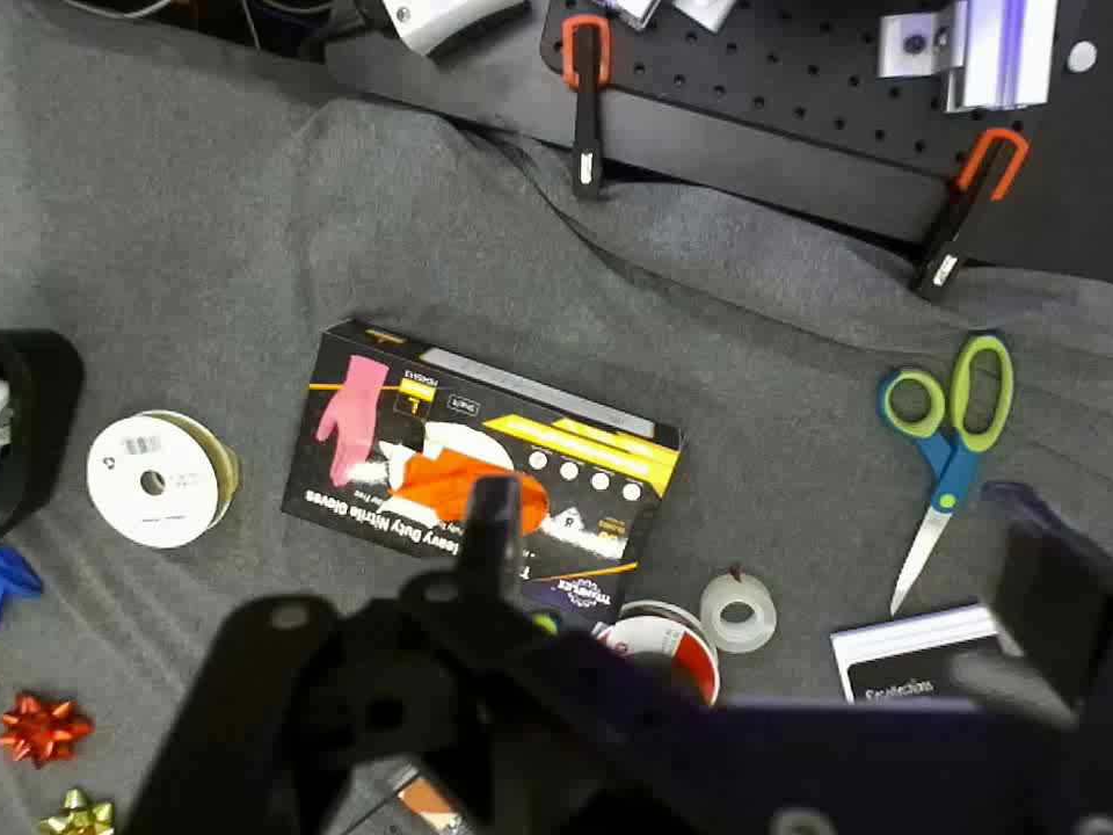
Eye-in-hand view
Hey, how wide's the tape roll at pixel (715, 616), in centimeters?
5.4
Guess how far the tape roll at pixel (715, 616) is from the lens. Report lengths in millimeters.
615
